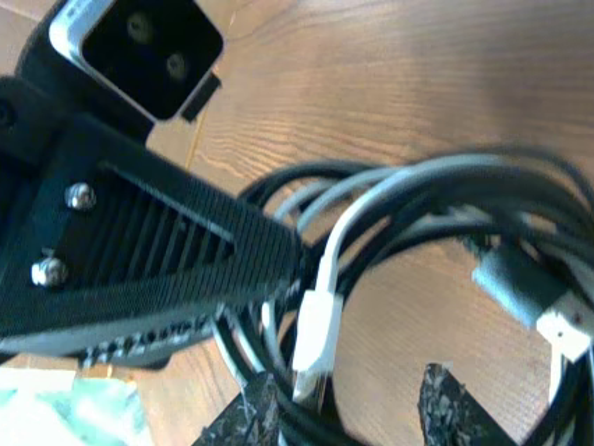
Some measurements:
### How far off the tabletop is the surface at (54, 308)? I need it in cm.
around 21.2 centimetres

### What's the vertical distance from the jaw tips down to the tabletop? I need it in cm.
around 16.0 centimetres

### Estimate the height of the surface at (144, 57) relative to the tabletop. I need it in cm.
around 20.1 centimetres

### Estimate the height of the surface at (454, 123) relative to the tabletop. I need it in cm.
around 0.0 centimetres

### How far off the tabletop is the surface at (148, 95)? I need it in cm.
around 19.7 centimetres

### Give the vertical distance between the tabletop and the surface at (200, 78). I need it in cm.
around 18.1 centimetres

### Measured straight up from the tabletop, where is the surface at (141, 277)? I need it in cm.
around 19.5 centimetres

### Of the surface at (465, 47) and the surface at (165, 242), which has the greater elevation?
the surface at (165, 242)

